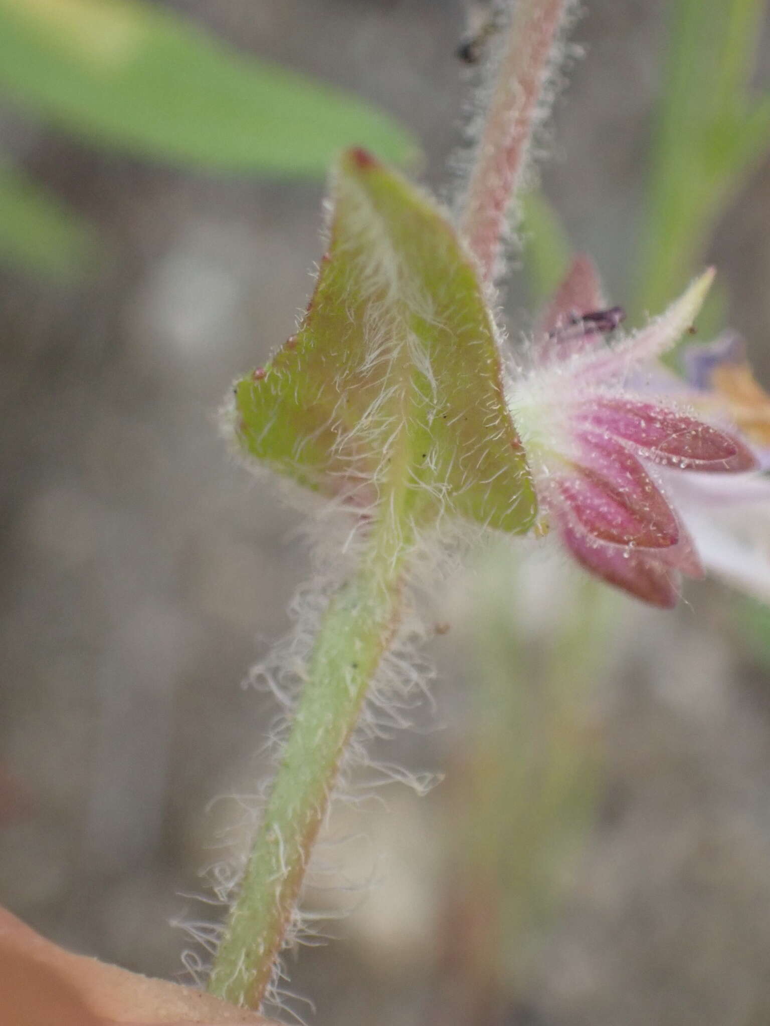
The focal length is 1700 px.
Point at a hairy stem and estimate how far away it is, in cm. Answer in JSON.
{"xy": [311, 767], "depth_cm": 4.2}
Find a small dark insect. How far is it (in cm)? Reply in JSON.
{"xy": [588, 324], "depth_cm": 5.0}
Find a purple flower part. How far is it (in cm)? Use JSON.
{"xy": [616, 442], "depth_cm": 4.4}
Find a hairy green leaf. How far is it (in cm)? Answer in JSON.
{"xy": [392, 369], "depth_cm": 4.2}
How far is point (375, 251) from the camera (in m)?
0.038
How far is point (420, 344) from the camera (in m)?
0.041
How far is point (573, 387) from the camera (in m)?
0.046
